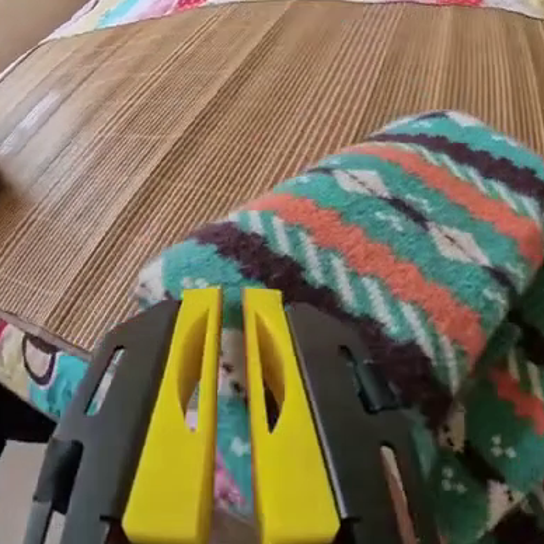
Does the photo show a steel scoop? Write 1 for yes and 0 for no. 0
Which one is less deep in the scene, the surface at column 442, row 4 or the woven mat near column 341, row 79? The woven mat near column 341, row 79
